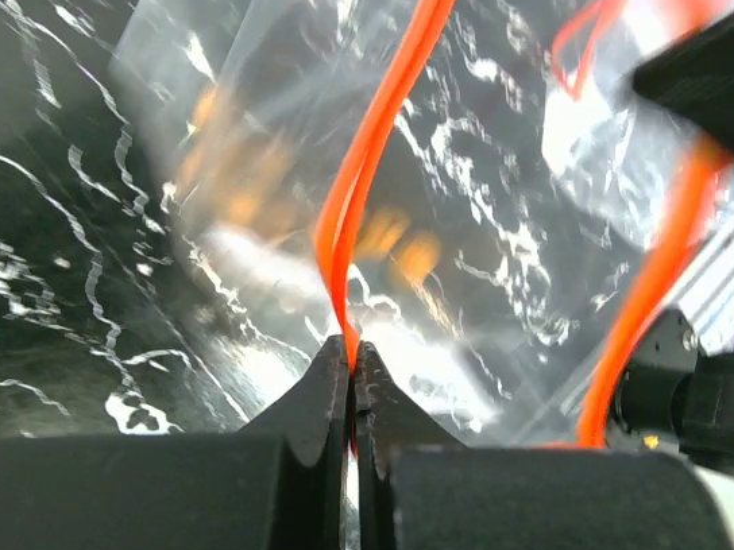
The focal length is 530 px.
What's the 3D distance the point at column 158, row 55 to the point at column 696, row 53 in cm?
Approx. 32.8cm
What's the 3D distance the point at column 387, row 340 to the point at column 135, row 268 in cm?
Approx. 18.8cm
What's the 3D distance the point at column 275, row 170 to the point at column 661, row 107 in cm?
Approx. 26.7cm
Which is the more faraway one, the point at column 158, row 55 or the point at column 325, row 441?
The point at column 158, row 55
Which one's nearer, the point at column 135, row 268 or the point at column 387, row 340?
The point at column 135, row 268
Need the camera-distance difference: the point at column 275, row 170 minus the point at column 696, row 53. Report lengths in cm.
Approx. 22.8cm
